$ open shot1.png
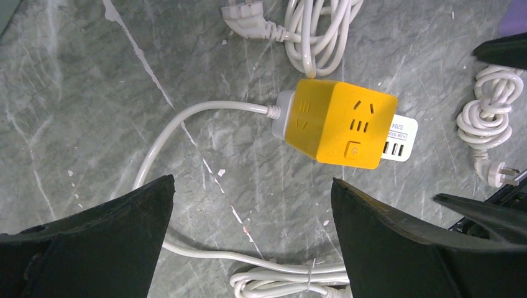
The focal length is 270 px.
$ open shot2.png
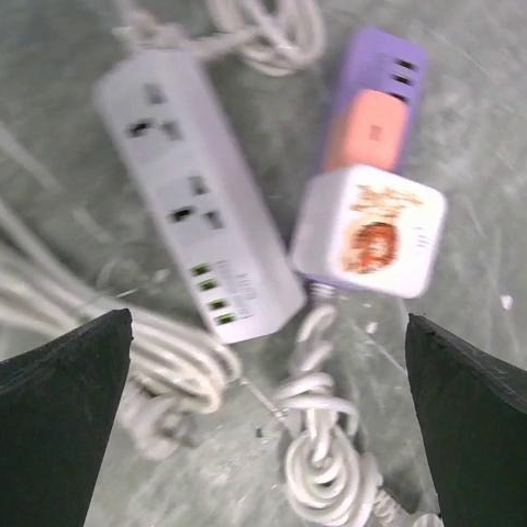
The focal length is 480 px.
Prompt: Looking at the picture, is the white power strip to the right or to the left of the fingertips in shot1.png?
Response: right

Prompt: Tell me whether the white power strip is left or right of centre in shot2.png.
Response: left

